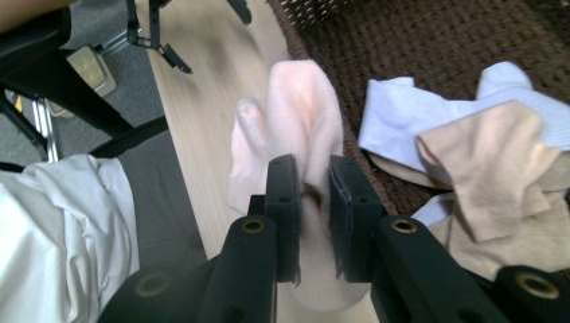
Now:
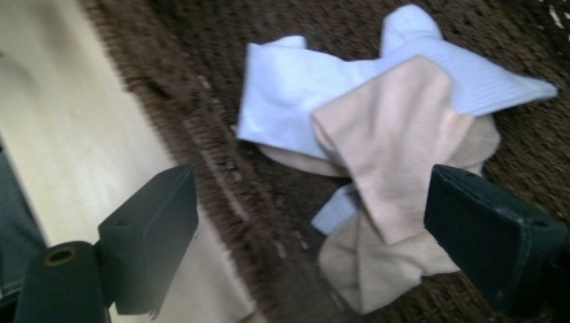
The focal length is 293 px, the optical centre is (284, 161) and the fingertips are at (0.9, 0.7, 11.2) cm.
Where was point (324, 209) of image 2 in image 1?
[420, 211]
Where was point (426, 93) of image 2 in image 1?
[520, 128]
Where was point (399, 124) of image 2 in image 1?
[495, 149]
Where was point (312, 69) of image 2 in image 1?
[419, 103]
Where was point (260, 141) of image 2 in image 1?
[374, 152]
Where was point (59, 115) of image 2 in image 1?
[213, 117]
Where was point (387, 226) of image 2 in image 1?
[479, 226]
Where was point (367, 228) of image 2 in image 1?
[458, 228]
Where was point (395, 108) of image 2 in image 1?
[492, 137]
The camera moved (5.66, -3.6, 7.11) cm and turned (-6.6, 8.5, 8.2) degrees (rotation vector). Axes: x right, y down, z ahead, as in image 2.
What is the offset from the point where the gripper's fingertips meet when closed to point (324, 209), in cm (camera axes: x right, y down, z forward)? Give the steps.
Match in image 1: (420, 211)
Lens distortion: small
With the camera's turn undone = (420, 211) rotated by (6.6, -8.5, -8.2) degrees = (372, 159)
Shift in y = 159 − 209 = -50 px
Pixels from centre = 159 − 161 = -2 px
Depth = (focal length × move down − pixels from centre × move ahead) ÷ shift = (293 × (-3.6) − (-2) × 7.11) ÷ (-50) = (-1054.8 − (-14.22)) ÷ (-50) = -1040.58 ÷ (-50) = 20.8 cm
Right of the camera = (x − centre x) × depth ÷ focal length = (324 − 284) × 20.8 ÷ 293 = 2.8 cm
Down from the camera = (y − centre y) × depth ÷ focal length = (209 − 161) × 20.8 ÷ 293 = 3.4 cm
Offset = (right, down, depth) − fingertips = (2.8, 3.4, 20.8) − (0.9, 0.7, 11.2) = (1.9, 2.7, 9.6) cm
Between the fingers? no
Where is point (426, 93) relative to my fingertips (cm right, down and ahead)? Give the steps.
Match in image 1: (520, 128)
Lens distortion: small
With the camera's turn undone = (520, 128) rotated by (6.6, -8.5, -8.2) degrees = (452, 70)
Shift in x = 452 − 426 = 26 px
Pixels from centre = 452 − 284 = 168 px
Depth = (focal length × move right − pixels from centre × move ahead) ÷ shift = (293 × 5.66 − 168 × 7.11) ÷ 26 = (1658.38 − 1194.48) ÷ 26 = 463.9 ÷ 26 = 17.8 cm
Right of the camera = (x − centre x) × depth ÷ focal length = (426 − 284) × 17.8 ÷ 293 = 8.6 cm
Down from the camera = (y − centre y) × depth ÷ focal length = (93 − 161) × 17.8 ÷ 293 = -4.1 cm
Offset = (right, down, depth) − fingertips = (8.6, -4.1, 17.8) − (0.9, 0.7, 11.2) = (7.7, -4.8, 6.6) cm
Between the fingers? no
